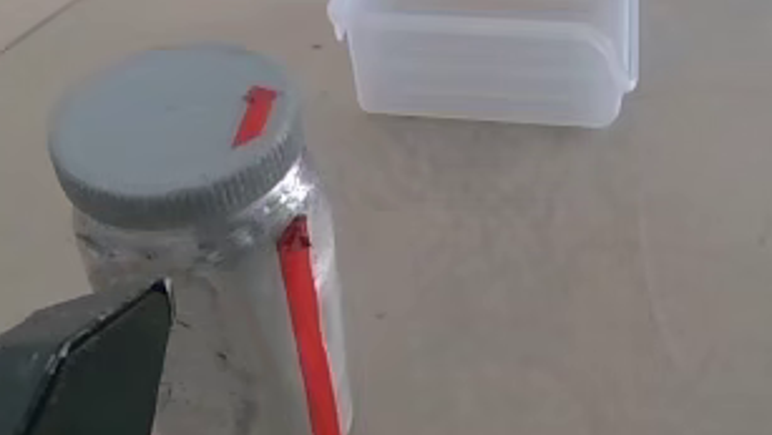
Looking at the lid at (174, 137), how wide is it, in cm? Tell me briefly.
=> To grasp the lid at (174, 137), the gripper must open about 4.6 cm.
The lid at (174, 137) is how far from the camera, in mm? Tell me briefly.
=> The camera sees the lid at (174, 137) at a depth of 184 mm.
